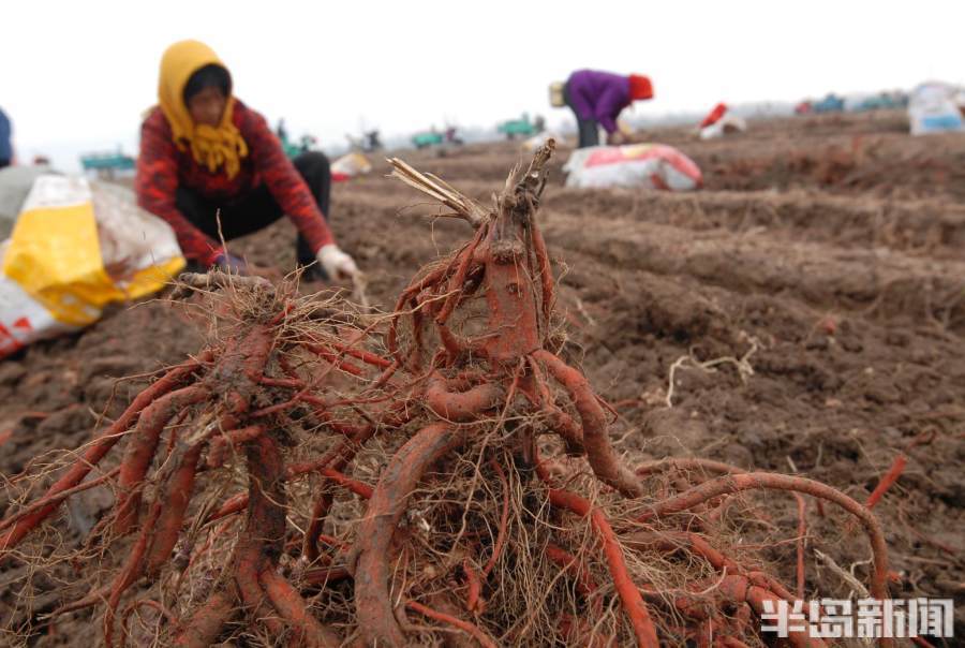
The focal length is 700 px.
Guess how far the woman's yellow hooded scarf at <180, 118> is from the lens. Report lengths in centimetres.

Roughly 214.6 centimetres

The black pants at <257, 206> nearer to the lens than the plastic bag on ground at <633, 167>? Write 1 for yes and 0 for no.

1

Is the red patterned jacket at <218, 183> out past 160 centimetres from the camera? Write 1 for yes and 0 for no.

1

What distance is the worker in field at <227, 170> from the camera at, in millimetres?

Roughly 2317 millimetres

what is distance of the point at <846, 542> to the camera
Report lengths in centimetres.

Roughly 132.2 centimetres

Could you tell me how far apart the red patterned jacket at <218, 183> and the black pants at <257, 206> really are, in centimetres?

Roughly 20.8 centimetres

